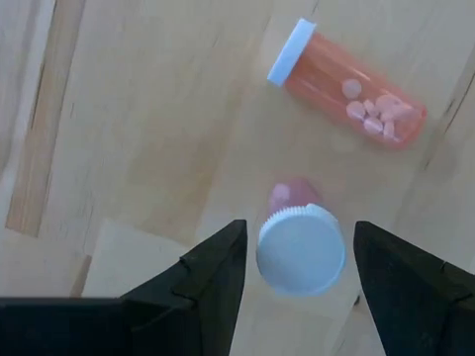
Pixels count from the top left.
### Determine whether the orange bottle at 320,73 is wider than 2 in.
nope

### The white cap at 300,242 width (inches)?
Around 1.0 in across.

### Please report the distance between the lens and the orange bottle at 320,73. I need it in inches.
Around 5.7 in.

